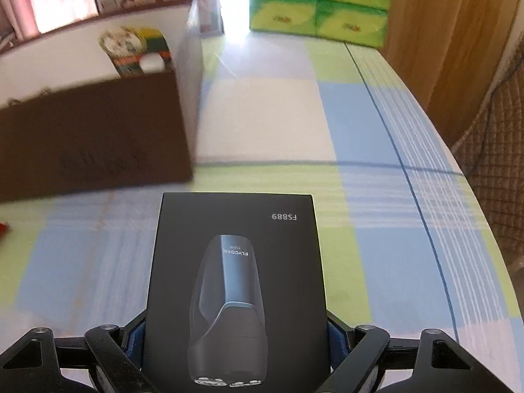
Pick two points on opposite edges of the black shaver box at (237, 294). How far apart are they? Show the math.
Real size: about 7.0 cm
Opposite edges: (148, 294), (324, 295)
Apparent size = sqrt((324 - 148)^2 + (295 - 294)^2) = 176 px
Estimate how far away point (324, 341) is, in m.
0.109
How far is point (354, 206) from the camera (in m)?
0.260
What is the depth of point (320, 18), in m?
0.441
